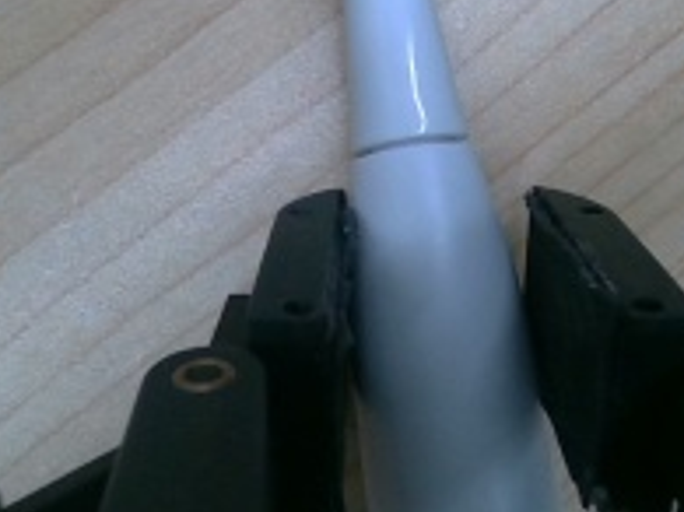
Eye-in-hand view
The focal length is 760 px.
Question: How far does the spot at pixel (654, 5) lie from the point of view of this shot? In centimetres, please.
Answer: 11.6cm.

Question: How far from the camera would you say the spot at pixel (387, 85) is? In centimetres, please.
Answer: 9.0cm from the camera.

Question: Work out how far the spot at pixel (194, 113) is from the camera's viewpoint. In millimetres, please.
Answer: It's about 114mm away.

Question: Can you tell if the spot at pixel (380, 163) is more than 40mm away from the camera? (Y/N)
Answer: Y

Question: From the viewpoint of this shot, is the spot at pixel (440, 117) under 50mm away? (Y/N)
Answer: N

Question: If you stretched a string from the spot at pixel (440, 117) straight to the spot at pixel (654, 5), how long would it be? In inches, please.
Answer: Approximately 2.0in.

